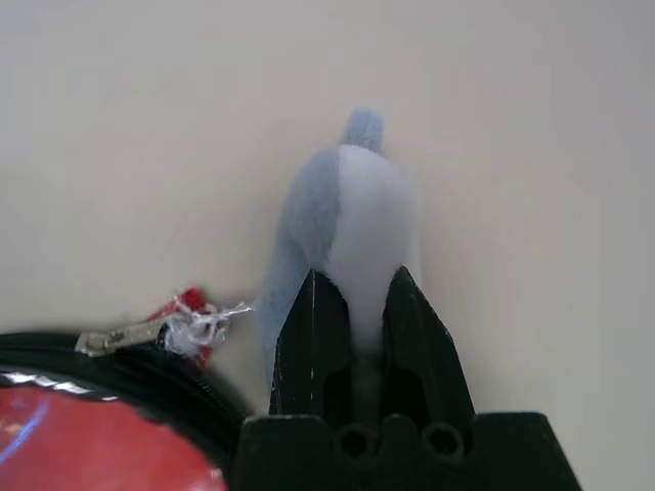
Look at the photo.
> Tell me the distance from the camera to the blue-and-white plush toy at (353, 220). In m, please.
0.11 meters
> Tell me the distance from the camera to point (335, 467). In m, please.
0.06 meters
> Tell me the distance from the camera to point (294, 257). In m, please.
0.13 meters
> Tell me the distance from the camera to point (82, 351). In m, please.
0.13 meters
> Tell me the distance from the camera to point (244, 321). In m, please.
0.14 meters
